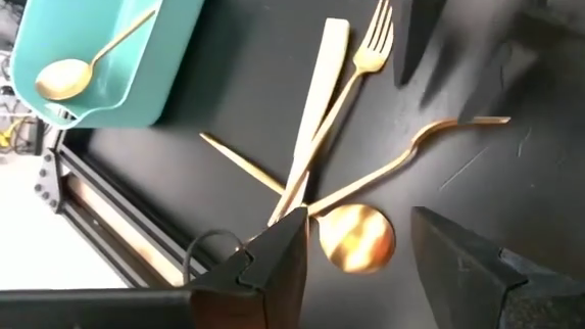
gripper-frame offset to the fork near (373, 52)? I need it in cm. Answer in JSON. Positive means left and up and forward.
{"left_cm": -2.2, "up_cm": 5.0, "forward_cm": 16.8}
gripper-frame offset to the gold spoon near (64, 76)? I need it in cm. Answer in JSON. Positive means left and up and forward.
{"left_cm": 28.6, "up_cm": 2.6, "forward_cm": 25.2}
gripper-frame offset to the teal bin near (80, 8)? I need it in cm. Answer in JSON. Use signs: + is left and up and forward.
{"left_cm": 28.0, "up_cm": 9.3, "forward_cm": 29.1}
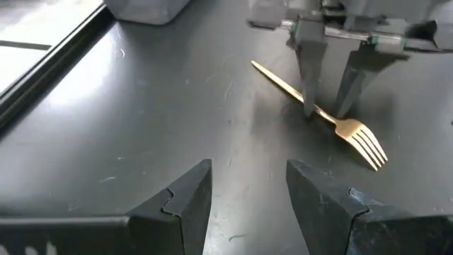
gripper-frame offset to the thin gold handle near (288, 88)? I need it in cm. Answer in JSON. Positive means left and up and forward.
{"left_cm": -5.7, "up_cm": 1.0, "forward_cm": 16.6}
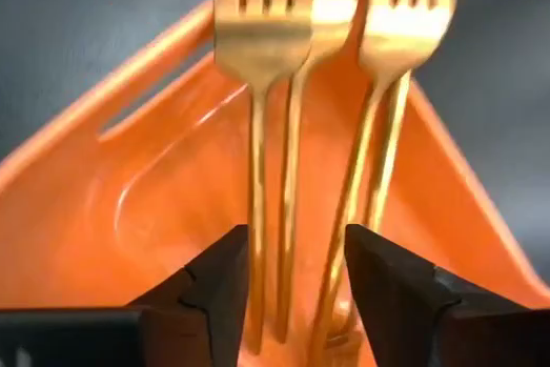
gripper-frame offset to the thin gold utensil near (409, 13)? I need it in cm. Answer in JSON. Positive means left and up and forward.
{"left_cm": -3.0, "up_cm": 6.7, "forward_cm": 1.0}
